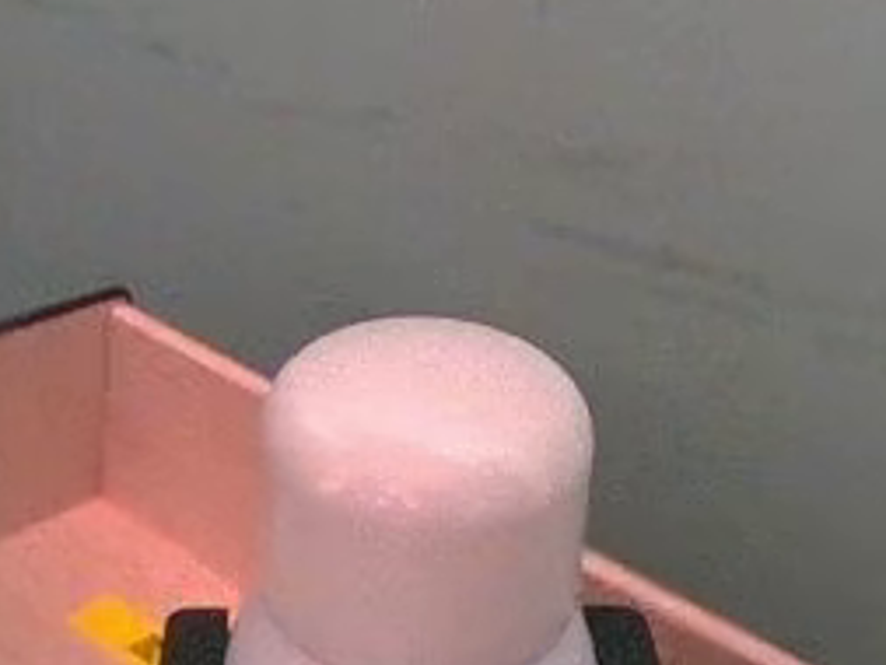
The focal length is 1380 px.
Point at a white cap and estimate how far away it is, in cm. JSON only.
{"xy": [425, 435], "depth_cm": 13.0}
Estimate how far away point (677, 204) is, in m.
0.32
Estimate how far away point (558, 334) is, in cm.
35.0
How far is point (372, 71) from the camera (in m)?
0.36
